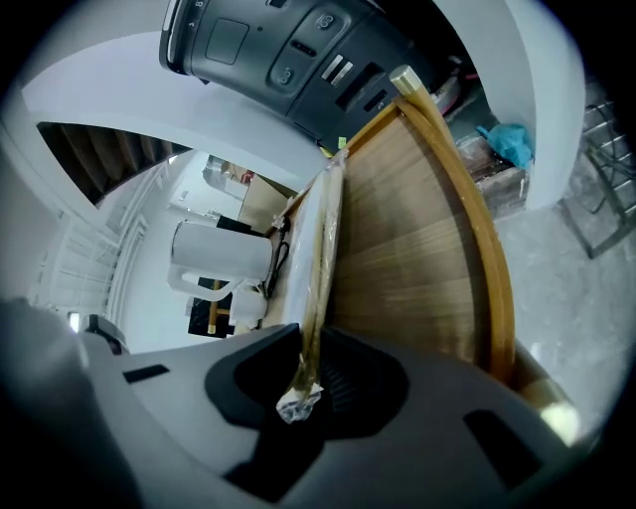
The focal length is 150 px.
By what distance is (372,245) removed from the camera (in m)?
0.136

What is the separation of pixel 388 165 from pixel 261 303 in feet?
1.180

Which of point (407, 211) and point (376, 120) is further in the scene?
point (376, 120)

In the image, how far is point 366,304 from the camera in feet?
0.416

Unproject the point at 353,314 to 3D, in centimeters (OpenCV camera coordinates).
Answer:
(4.0, 5.8, 13.7)

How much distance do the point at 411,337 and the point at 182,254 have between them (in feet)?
1.406

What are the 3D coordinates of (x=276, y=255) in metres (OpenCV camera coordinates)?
(-0.078, 0.004, 0.328)

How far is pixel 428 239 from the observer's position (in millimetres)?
91

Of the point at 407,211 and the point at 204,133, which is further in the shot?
the point at 204,133

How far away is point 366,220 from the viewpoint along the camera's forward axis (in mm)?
149

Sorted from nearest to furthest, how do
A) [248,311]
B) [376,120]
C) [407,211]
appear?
[407,211], [376,120], [248,311]

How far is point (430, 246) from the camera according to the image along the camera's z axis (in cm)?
8.9

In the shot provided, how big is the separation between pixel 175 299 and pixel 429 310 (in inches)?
128.27

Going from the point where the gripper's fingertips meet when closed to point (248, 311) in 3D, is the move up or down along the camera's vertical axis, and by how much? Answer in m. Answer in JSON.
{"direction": "down", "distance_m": 0.079}

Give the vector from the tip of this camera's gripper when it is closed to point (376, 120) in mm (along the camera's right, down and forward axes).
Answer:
(85, -216, 33)

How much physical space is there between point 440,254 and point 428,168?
71 mm

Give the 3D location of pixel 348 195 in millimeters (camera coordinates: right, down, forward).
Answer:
(46, -75, 181)

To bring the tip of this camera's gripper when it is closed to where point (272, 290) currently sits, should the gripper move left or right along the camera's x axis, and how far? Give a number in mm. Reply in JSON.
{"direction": "left", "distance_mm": 82}

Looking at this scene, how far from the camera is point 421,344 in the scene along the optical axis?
0.078m

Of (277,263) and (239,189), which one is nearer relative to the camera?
(277,263)

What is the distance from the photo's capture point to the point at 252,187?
0.705 metres

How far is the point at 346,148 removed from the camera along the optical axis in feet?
0.597

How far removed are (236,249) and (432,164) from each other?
0.402 metres

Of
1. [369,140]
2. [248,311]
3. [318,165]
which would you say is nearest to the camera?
[369,140]

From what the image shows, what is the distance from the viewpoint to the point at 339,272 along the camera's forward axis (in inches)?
6.60

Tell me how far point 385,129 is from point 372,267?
16.6 centimetres

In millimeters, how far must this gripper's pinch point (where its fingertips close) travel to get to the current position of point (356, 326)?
56
